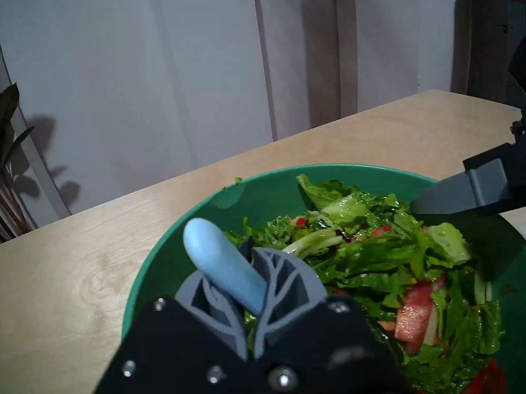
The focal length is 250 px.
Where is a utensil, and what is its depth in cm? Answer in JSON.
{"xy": [227, 262], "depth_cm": 9.2}
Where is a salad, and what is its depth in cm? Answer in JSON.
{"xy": [407, 271], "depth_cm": 13.8}
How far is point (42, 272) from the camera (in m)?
0.27
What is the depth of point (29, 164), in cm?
103.3
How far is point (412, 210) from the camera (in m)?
0.20
